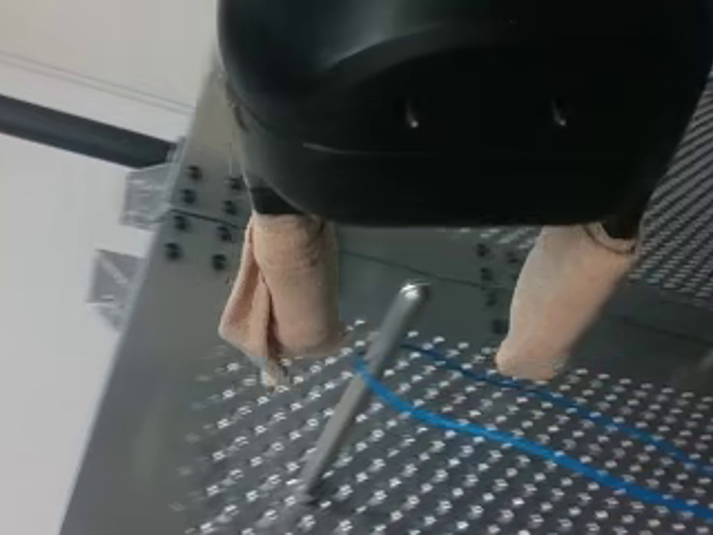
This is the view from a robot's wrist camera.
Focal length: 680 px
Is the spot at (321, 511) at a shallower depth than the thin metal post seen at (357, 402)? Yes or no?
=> no
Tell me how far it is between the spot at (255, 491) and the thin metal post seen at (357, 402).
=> It's about 9.0cm.
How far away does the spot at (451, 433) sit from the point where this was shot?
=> 42.1cm, roughly.
